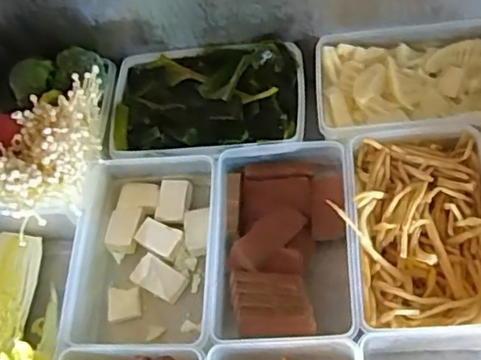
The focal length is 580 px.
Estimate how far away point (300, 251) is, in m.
0.506
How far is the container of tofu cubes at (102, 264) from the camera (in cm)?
55.2
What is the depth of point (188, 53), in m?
0.578
